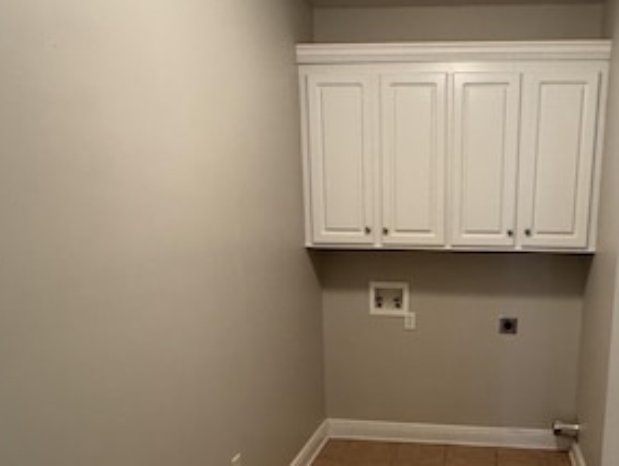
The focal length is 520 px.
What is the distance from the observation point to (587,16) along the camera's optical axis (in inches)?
111

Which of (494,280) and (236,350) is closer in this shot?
(236,350)

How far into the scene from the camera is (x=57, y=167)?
1.48 m

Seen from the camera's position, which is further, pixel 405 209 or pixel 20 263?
pixel 405 209

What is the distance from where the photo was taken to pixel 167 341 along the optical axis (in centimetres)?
182

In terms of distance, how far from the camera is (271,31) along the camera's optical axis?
2.77 m

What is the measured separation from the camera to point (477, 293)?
3085 mm

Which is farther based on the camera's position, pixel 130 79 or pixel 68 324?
pixel 130 79

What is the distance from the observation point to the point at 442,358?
317 centimetres

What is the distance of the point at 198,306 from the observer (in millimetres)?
2001

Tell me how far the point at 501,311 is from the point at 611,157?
1.11 meters

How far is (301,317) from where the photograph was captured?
3065 millimetres

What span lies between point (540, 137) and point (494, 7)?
82 centimetres

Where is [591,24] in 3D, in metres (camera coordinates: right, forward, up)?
(1.57, 2.81, 1.12)

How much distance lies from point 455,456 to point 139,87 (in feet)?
8.28

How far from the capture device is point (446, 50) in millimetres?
2805

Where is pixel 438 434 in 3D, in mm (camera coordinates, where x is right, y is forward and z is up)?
(853, 3177, -1332)

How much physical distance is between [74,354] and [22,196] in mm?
392

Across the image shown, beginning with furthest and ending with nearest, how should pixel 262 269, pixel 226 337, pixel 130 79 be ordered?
pixel 262 269 → pixel 226 337 → pixel 130 79

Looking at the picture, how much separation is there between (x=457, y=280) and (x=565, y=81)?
1.25m

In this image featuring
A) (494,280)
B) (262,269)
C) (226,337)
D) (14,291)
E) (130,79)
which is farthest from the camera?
(494,280)

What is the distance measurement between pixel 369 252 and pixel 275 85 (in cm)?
108

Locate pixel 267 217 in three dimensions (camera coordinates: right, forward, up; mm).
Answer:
(-153, 2642, 40)
